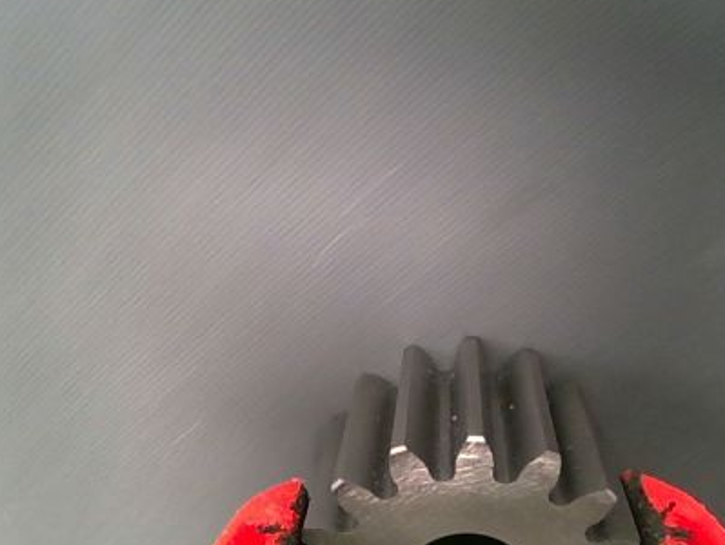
Prompt: What is the distance between the camera and pixel (258, 206)?
Response: 9.8 cm

Prompt: Estimate the true distance between pixel (180, 255) and pixel (258, 206).
Response: 1.4 cm

Prompt: Depth reading at pixel (427, 289)?
Response: 10.0 cm

Prompt: How much is the distance from pixel (427, 289) to pixel (119, 211)?
Response: 4.4 cm

